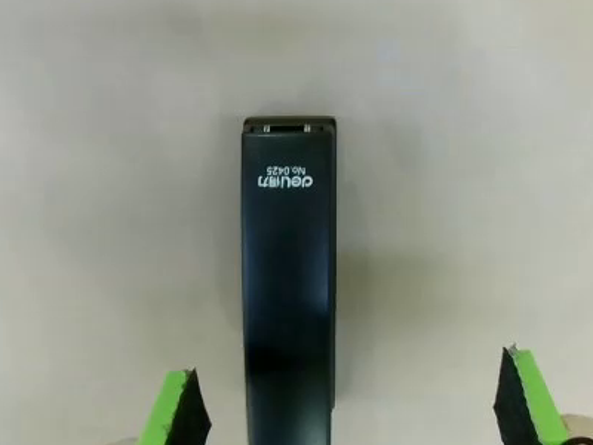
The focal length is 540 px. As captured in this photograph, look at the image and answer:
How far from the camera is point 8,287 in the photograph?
0.22 metres

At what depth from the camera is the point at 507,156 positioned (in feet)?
0.63

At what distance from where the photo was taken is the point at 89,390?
23.2cm

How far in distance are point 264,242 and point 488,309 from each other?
0.11m

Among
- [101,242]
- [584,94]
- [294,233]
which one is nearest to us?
[294,233]

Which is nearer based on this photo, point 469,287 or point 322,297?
point 322,297

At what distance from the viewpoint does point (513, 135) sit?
7.47 inches

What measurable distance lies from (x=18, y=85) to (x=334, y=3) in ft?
0.42

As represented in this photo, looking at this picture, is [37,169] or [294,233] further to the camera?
[37,169]

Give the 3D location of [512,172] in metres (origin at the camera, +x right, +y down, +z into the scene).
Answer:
(0.082, -0.019, 0.194)

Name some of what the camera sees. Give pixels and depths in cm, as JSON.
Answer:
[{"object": "small black stapler", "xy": [289, 294], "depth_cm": 16.0}]

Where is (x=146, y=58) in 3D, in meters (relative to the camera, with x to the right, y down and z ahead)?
(-0.056, -0.060, 0.188)

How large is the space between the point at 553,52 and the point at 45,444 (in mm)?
299

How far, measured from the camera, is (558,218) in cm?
19.8

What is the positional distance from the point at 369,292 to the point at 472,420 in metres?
0.08

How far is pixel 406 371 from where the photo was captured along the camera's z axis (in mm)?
219

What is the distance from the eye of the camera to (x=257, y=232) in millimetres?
159

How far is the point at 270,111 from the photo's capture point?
19.1 cm
